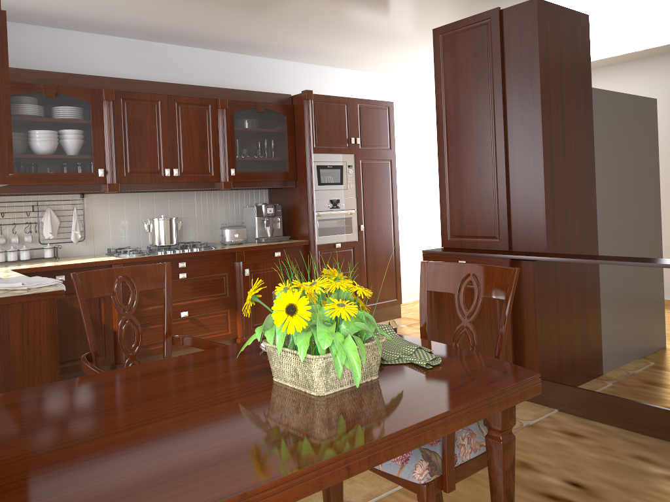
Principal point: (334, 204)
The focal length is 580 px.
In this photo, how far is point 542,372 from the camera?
10.2 feet

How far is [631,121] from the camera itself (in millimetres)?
3818

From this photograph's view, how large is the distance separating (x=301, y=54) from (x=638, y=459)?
396 cm

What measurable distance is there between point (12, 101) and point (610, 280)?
12.6 feet

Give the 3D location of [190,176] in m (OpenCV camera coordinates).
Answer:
(-1.06, -0.21, 4.24)

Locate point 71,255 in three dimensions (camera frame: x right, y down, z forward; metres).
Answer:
(-1.89, 0.36, 4.15)

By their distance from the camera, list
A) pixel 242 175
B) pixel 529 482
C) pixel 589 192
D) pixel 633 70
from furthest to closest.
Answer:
pixel 633 70, pixel 242 175, pixel 589 192, pixel 529 482

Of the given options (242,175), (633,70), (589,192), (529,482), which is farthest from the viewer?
(633,70)

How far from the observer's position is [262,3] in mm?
3792

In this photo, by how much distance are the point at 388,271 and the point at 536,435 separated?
8.79ft

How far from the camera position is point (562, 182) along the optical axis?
3.27 metres

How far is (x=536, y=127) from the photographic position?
3.18 m

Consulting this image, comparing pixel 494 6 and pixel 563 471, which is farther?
pixel 494 6

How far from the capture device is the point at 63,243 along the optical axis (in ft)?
13.5

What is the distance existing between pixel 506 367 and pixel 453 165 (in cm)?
245

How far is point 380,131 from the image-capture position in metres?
5.29

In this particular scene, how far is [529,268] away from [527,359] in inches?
19.6

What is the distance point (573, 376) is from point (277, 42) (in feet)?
10.7

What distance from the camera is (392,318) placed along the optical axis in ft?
17.6

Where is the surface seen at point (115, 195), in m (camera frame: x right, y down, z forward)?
(-1.65, -0.07, 4.35)

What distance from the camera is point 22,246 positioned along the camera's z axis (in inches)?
156

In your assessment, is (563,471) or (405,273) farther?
(405,273)

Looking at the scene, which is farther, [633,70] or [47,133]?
[633,70]
